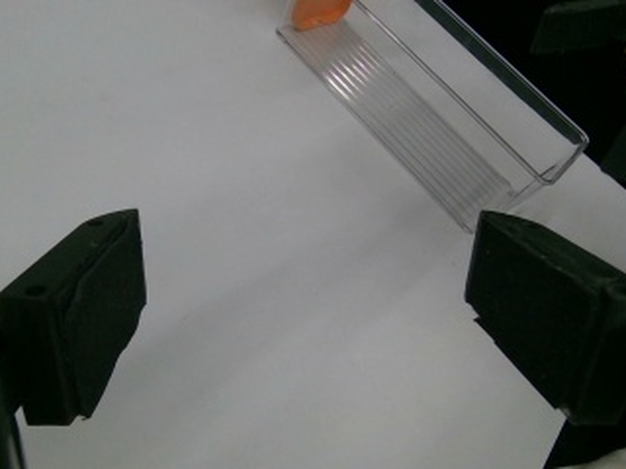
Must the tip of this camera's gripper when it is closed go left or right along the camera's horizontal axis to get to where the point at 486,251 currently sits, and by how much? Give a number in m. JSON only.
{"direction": "right", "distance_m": 0.037}

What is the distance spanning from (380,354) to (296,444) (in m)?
0.076

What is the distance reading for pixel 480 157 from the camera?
410 millimetres

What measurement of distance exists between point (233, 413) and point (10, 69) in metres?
0.253

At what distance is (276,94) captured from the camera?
0.344 m

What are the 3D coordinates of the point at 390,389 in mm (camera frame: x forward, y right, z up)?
(252, 45, -91)

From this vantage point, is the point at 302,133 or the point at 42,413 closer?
the point at 42,413

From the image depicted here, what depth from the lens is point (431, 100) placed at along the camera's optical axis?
0.428 metres

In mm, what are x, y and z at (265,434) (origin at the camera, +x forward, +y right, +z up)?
(211, -24, -101)

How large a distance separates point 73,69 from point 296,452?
0.912 ft

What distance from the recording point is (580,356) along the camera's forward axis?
74 millimetres

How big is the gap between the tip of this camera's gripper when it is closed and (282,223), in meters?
0.171

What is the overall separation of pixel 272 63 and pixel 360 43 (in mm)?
115

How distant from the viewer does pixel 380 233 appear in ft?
1.023

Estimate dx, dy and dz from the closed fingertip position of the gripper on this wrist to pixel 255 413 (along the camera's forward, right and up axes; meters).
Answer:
(0.102, -0.031, -0.089)

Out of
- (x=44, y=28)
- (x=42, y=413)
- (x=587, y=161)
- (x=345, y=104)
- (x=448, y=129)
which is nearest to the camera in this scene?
(x=42, y=413)

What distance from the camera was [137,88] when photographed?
0.289 m

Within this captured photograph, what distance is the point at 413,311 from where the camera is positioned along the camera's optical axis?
0.289 meters

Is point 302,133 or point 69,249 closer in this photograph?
point 69,249

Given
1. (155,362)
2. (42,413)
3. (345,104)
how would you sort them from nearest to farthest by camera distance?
(42,413) → (155,362) → (345,104)

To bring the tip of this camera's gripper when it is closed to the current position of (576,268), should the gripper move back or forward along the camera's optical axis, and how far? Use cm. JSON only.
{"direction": "back", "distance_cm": 3.5}

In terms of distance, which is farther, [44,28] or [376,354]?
[44,28]

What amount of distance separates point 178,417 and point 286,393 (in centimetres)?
5.7

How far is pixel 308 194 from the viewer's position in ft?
0.995

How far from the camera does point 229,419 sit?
20.8cm

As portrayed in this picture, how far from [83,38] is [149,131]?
94 millimetres

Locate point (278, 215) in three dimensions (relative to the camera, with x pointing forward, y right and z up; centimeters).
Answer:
(28.3, -2.3, 1.2)
